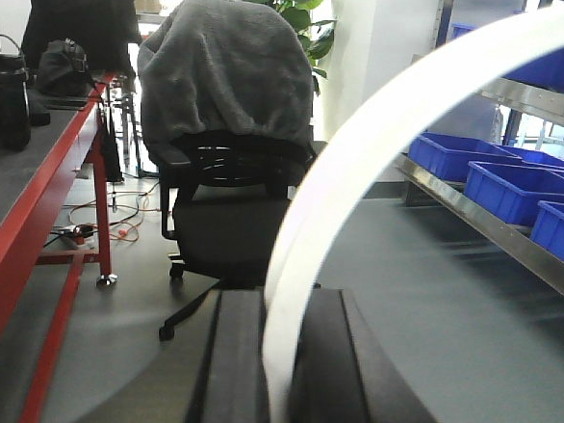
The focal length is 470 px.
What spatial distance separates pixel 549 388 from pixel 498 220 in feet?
2.01

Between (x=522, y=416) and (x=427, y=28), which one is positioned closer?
(x=522, y=416)

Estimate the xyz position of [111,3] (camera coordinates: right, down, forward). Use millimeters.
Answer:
(-634, -772, 1728)

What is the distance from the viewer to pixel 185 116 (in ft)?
5.33

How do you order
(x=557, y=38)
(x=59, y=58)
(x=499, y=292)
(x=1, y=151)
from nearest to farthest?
(x=557, y=38) → (x=1, y=151) → (x=59, y=58) → (x=499, y=292)

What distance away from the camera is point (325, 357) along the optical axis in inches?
3.22

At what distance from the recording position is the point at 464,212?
81.82 inches

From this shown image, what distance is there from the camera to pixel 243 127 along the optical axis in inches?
67.24

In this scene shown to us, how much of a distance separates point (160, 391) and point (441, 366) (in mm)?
1778

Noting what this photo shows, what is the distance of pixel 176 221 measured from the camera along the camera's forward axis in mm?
1603

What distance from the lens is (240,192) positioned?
188.9 cm

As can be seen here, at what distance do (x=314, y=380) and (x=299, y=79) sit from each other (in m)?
1.74

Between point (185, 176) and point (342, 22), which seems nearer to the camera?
point (185, 176)

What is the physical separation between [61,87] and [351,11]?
1660 mm

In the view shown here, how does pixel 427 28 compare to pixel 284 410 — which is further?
pixel 427 28

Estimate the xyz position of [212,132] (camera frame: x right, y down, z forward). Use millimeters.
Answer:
(-252, -285, 1702)

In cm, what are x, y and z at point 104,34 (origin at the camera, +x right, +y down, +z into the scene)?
(-68.5, -68.4, 180.2)

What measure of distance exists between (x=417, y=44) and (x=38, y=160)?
1.99 m

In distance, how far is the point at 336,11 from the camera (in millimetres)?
2754

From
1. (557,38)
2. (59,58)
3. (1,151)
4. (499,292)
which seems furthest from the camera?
(499,292)

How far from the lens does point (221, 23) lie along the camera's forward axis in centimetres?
162.1

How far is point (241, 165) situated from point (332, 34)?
4.648 feet

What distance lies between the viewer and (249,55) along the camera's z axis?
65.78 inches
